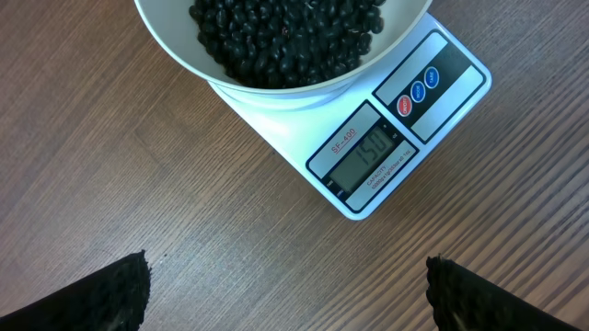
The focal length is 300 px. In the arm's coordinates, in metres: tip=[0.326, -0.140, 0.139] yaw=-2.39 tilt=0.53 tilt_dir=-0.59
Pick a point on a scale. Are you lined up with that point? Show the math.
Scale: at (354, 142)
Spot straight below the gripper: (319, 218)
Error right in the image ≈ 0.027 m
Error up in the image ≈ 0.060 m
Image right, in the arm's axes = (cos(yaw), sin(yaw)) = (cos(-2.39), sin(-2.39)) = (-0.731, -0.683)
Image up, in the arm's axes = (-sin(yaw), cos(yaw)) = (0.683, -0.731)
Move = error right × image right + error up × image up = 0.027 × (-0.731, -0.683) + 0.060 × (0.683, -0.731) = (0.021, -0.062) m
Target = tip + move = (0.326, -0.140) + (0.021, -0.062) = (0.347, -0.202) m
Length of the move = √(0.021² + (-0.062)²) = 0.065 m
Lined up (within 0.02 m)? 0.065 ≥ 0.02, so no
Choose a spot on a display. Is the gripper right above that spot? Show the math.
Display: at (364, 157)
Spot straight below the gripper: (319, 218)
Error right in the image ≈ 0.035 m
Error up in the image ≈ 0.048 m
Image right, in the arm's axes = (cos(yaw), sin(yaw)) = (cos(-2.39), sin(-2.39)) = (-0.731, -0.683)
Image up, in the arm's axes = (-sin(yaw), cos(yaw)) = (0.683, -0.731)
Move = error right × image right + error up × image up = 0.035 × (-0.731, -0.683) + 0.048 × (0.683, -0.731) = (0.007, -0.059) m
Target = tip + move = (0.326, -0.140) + (0.007, -0.059) = (0.333, -0.199) m
Length of the move = √(0.007² + (-0.059)²) = 0.059 m
Lined up (within 0.02 m)? 0.059 ≥ 0.02, so no
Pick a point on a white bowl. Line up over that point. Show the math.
White bowl: at (172, 27)
Spot straight below the gripper: (319, 218)
Error right in the image ≈ -0.083 m
Error up in the image ≈ 0.121 m
Image right, in the arm's axes = (cos(yaw), sin(yaw)) = (cos(-2.39), sin(-2.39)) = (-0.731, -0.683)
Image up, in the arm's axes = (-sin(yaw), cos(yaw)) = (0.683, -0.731)
Move = error right × image right + error up × image up = -0.083 × (-0.731, -0.683) + 0.121 × (0.683, -0.731) = (0.143, -0.032) m
Target = tip + move = (0.326, -0.140) + (0.143, -0.032) = (0.469, -0.172) m
Length of the move = √(0.143² + (-0.032)²) = 0.147 m
Lined up to begin with (within 0.02 m)? 0.147 ≥ 0.02, so no
